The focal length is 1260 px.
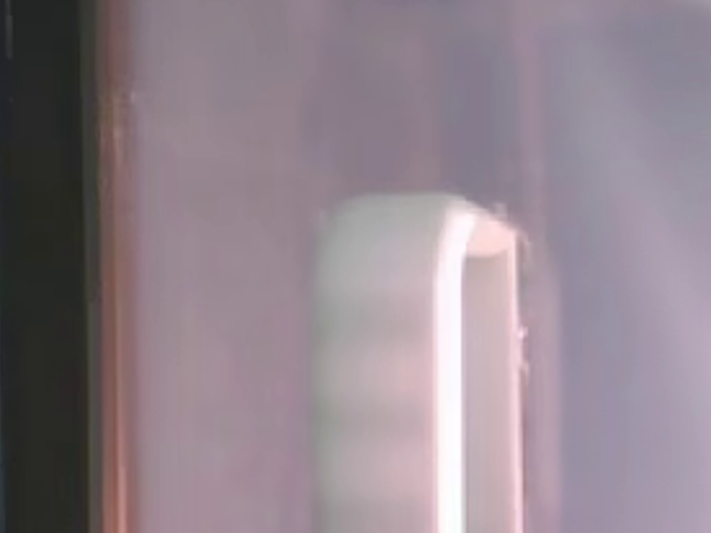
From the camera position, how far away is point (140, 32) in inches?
10.88

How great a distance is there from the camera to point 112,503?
0.272 metres

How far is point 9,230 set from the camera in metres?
0.283

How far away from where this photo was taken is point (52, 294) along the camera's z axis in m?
0.279

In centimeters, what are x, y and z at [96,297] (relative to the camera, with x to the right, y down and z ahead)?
(-5.6, 0.7, 27.5)

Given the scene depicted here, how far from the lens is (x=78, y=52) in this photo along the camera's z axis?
0.283 m

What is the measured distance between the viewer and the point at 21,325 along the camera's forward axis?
28.0cm

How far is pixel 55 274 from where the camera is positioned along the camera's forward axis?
27.9cm

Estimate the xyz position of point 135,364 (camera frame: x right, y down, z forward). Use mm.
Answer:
(-47, 21, 273)

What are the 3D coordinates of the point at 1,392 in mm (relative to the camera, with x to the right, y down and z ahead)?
(-78, 28, 280)

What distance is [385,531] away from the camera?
98 mm

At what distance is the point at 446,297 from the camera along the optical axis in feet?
0.332

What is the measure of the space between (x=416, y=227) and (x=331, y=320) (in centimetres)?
1.0
